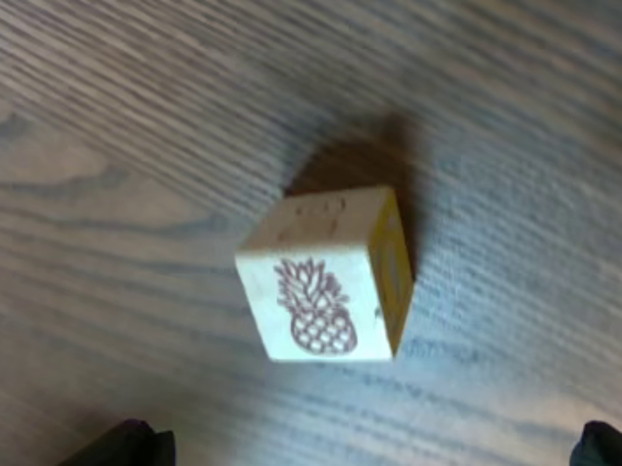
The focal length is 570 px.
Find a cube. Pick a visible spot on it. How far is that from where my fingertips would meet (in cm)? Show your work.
Where the fingertips would meet: pixel (345, 455), depth ≈ 9.5 cm
Cube: pixel (323, 263), depth ≈ 11.6 cm
Ahead = object depth − fingertip depth = 11.6 − 9.5 = 2.1 cm
Right of the fingertips ≈ -0.5 cm
Down from the fingertips ≈ -3.2 cm
Straight-line distance = √(ahead² + right² + down²) = √(2.1² + (-0.5)² + (-3.2)²) = 3.9 cm
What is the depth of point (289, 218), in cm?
13.1
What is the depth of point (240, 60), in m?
0.132
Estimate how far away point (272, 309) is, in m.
0.125
